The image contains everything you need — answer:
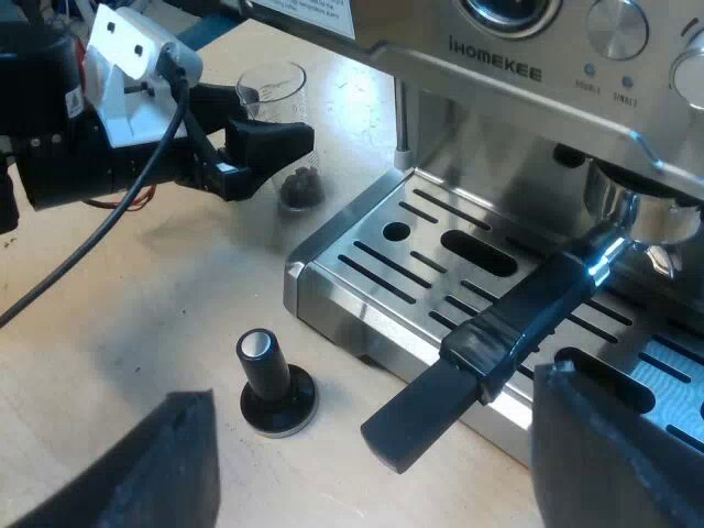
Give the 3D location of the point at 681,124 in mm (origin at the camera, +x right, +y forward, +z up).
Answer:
(94, 201, 45)

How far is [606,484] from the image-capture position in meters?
0.090

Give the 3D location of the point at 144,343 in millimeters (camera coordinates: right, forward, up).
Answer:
(-159, 494, -49)

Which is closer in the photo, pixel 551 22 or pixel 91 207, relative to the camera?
pixel 551 22

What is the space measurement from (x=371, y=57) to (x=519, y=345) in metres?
0.133

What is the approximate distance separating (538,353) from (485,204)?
4.91 inches

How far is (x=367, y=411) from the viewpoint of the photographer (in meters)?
0.435

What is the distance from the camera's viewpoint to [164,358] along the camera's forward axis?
19.02 inches

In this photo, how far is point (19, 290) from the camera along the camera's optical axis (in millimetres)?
545

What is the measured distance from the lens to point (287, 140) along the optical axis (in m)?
0.474

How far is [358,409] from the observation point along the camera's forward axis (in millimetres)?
437

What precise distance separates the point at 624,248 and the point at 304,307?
22.9 centimetres

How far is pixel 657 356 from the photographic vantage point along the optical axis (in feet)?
1.223

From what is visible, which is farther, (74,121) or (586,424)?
(74,121)

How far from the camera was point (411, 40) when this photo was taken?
257 millimetres

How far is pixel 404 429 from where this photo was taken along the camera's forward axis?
25.1 centimetres

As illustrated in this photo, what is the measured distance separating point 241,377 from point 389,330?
0.119m

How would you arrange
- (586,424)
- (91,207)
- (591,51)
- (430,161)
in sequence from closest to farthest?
(586,424) < (591,51) < (430,161) < (91,207)

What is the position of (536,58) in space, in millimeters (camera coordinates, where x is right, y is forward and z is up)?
(57, 222, 72)

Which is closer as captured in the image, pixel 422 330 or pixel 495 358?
pixel 495 358

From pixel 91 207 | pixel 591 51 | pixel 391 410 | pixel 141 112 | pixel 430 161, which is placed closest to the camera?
pixel 591 51

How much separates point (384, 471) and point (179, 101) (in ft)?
0.861

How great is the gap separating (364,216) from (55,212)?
30.4cm
